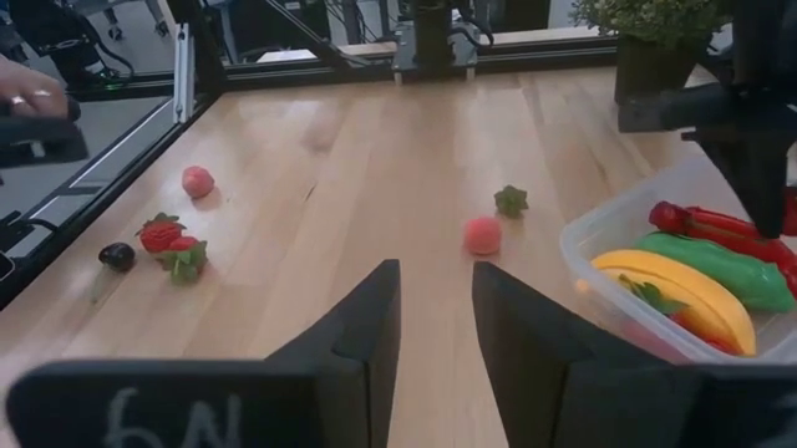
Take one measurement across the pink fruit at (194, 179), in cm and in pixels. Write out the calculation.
Actual size ≈ 3.5 cm
Edges: (184, 169), (208, 193)
Size in the image = sqrt((208 - 184)^2 + (193 - 169)^2) = 34 px
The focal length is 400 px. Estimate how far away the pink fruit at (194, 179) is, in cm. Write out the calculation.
Distance from the camera = focal length * actual size / size in the image = 400 * 3.5 / 34 = 41.2 cm
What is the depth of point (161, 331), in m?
0.299
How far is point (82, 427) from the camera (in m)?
0.034
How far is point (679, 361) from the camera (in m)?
0.215
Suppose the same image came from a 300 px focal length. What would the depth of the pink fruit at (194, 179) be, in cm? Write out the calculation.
Distance from the camera = focal length * actual size / size in the image = 300 * 3.5 / 34 = 30.9 cm
